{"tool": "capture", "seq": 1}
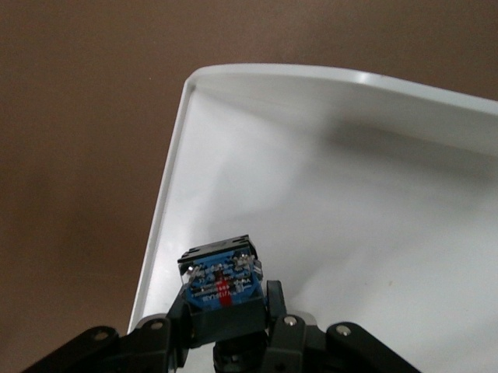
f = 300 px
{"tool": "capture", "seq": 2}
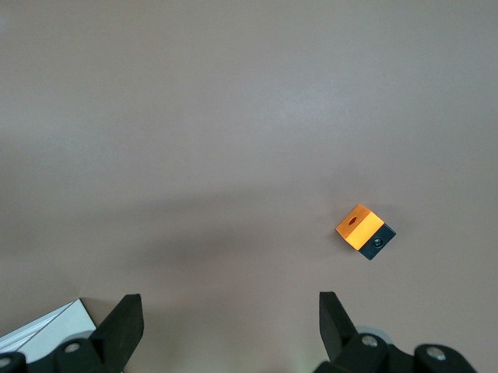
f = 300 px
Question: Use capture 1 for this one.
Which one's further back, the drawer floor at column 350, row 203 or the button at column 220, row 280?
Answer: the drawer floor

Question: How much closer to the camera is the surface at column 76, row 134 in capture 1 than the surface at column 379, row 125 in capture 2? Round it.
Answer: 35 cm

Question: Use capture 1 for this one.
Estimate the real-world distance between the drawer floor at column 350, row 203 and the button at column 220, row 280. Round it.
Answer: 11 cm

